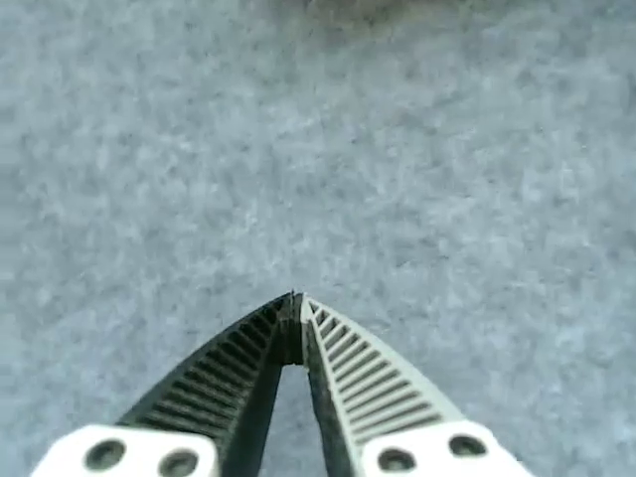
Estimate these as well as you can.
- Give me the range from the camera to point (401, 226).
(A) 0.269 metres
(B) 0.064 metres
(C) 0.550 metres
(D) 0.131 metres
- (D)
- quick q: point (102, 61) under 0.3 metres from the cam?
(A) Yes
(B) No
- (A)
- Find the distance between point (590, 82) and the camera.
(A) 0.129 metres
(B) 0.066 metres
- (A)
